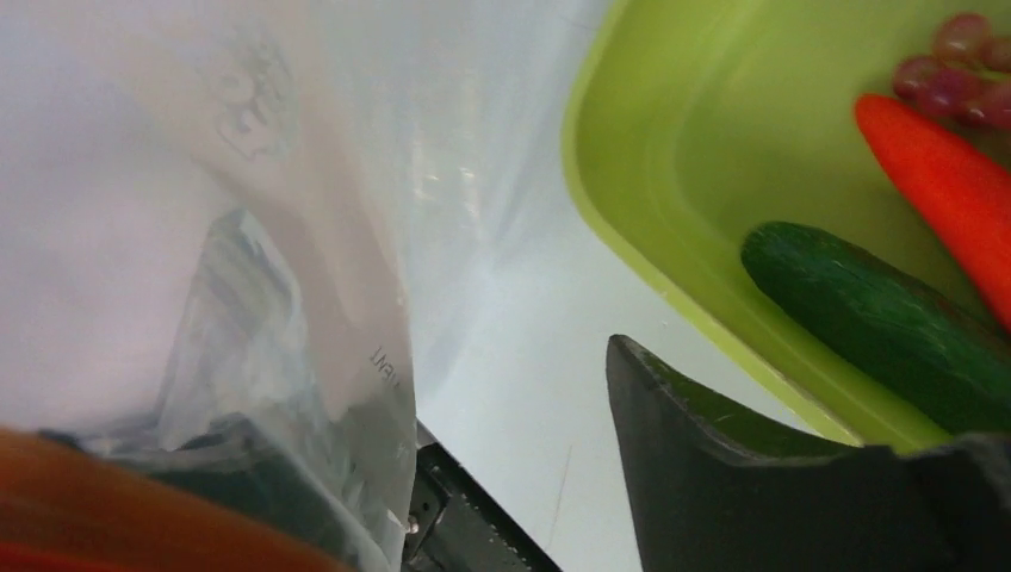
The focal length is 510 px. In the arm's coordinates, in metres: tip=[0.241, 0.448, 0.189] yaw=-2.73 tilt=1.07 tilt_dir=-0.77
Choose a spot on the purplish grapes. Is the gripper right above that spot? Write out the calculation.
Purplish grapes: at (954, 72)
Spot straight below the gripper: (682, 334)
Gap right in the image ≈ 0.118 m
Gap up in the image ≈ 0.108 m
Image right, in the arm's axes = (cos(yaw), sin(yaw)) = (cos(-2.73), sin(-2.73)) = (-0.916, -0.400)
Image up, in the arm's axes = (-sin(yaw), cos(yaw)) = (0.400, -0.916)
Move = gap right × image right + gap up × image up = 0.118 × (-0.916, -0.400) + 0.108 × (0.400, -0.916) = (-0.065, -0.146) m
New position = tip + move = (0.241, 0.448) + (-0.065, -0.146) = (0.176, 0.302) m
Distance to move = √((-0.065)² + (-0.146)²) = 0.160 m
Lined up (within 0.02 m)? 0.160 ≥ 0.02, so no
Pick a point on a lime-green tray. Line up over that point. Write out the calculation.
Lime-green tray: at (620, 203)
Spot straight below the gripper: (682, 334)
Gap right in the image ≈ -0.013 m
Gap up in the image ≈ 0.066 m
Image right, in the arm's axes = (cos(yaw), sin(yaw)) = (cos(-2.73), sin(-2.73)) = (-0.916, -0.400)
Image up, in the arm's axes = (-sin(yaw), cos(yaw)) = (0.400, -0.916)
Move = gap right × image right + gap up × image up = -0.013 × (-0.916, -0.400) + 0.066 × (0.400, -0.916) = (0.038, -0.055) m
New position = tip + move = (0.241, 0.448) + (0.038, -0.055) = (0.279, 0.393) m
Distance to move = √(0.038² + (-0.055)²) = 0.067 m
Already lined up (within 0.02 m)? 0.067 ≥ 0.02, so no
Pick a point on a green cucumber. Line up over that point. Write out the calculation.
Green cucumber: at (882, 316)
Spot straight below the gripper: (682, 334)
Gap right in the image ≈ 0.091 m
Gap up in the image ≈ 0.009 m
Image right, in the arm's axes = (cos(yaw), sin(yaw)) = (cos(-2.73), sin(-2.73)) = (-0.916, -0.400)
Image up, in the arm's axes = (-sin(yaw), cos(yaw)) = (0.400, -0.916)
Move = gap right × image right + gap up × image up = 0.091 × (-0.916, -0.400) + 0.009 × (0.400, -0.916) = (-0.080, -0.045) m
New position = tip + move = (0.241, 0.448) + (-0.080, -0.045) = (0.161, 0.403) m
Distance to move = √((-0.080)² + (-0.045)²) = 0.092 m
Already lined up (within 0.02 m)? 0.092 ≥ 0.02, so no
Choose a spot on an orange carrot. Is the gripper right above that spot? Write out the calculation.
Orange carrot: at (948, 179)
Spot straight below the gripper: (682, 334)
Gap right in the image ≈ 0.115 m
Gap up in the image ≈ 0.064 m
Image right, in the arm's axes = (cos(yaw), sin(yaw)) = (cos(-2.73), sin(-2.73)) = (-0.916, -0.400)
Image up, in the arm's axes = (-sin(yaw), cos(yaw)) = (0.400, -0.916)
Move = gap right × image right + gap up × image up = 0.115 × (-0.916, -0.400) + 0.064 × (0.400, -0.916) = (-0.080, -0.105) m
New position = tip + move = (0.241, 0.448) + (-0.080, -0.105) = (0.161, 0.343) m
Distance to move = √((-0.080)² + (-0.105)²) = 0.132 m
Lined up (within 0.02 m)? 0.132 ≥ 0.02, so no
